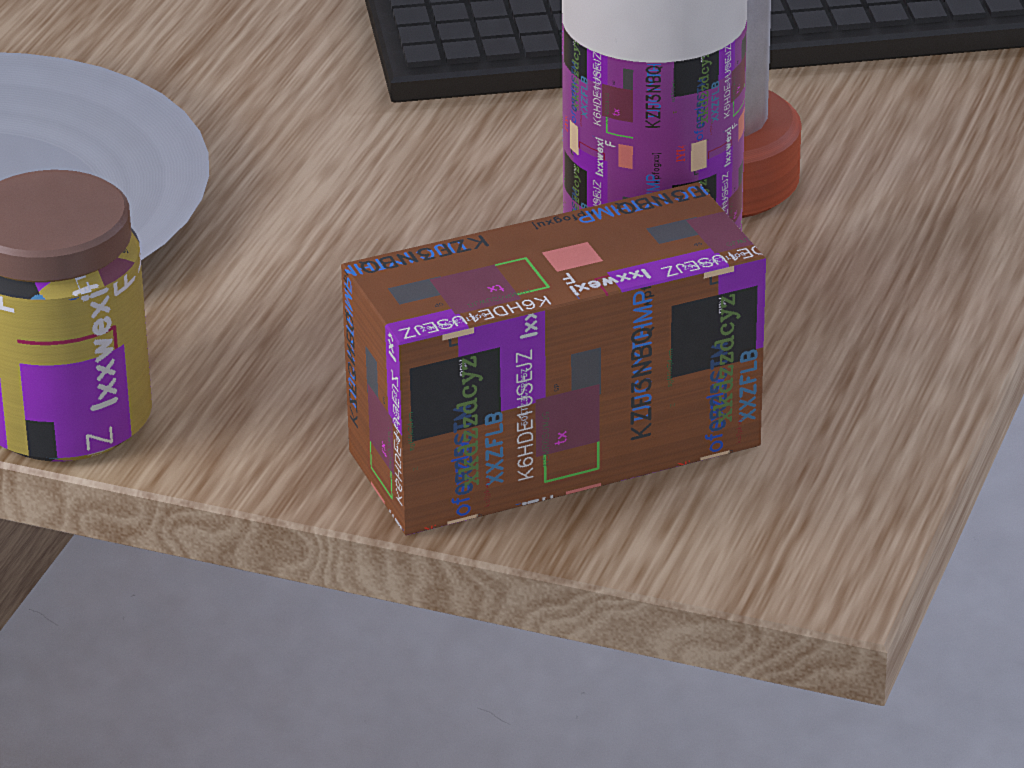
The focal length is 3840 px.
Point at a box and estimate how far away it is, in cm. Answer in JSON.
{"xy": [553, 356], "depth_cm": 151.9}
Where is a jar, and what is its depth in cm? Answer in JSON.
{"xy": [70, 317], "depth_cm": 153.9}
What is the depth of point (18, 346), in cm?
154.7
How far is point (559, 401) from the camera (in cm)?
153.2
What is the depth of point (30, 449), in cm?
157.5
